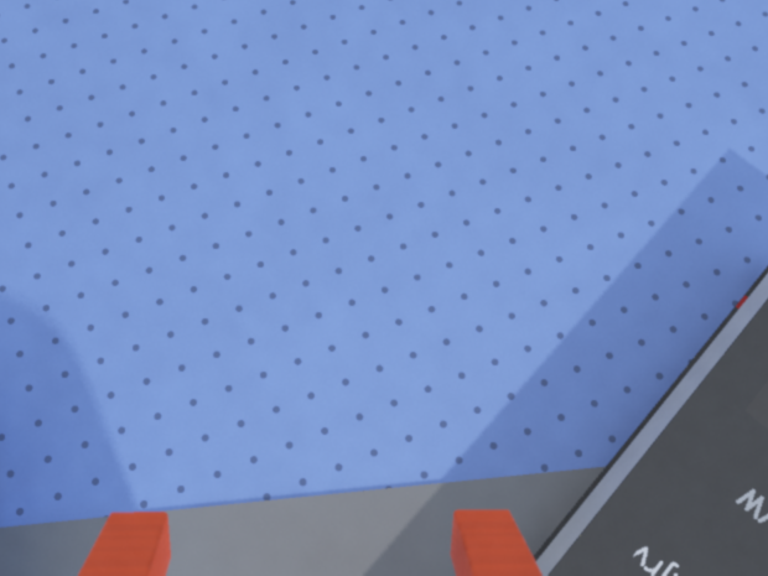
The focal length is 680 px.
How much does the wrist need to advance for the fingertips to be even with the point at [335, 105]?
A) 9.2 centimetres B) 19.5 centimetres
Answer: B
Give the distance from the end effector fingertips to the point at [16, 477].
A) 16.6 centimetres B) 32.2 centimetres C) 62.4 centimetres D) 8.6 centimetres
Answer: A
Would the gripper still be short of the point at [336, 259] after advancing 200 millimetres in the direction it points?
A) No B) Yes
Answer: A
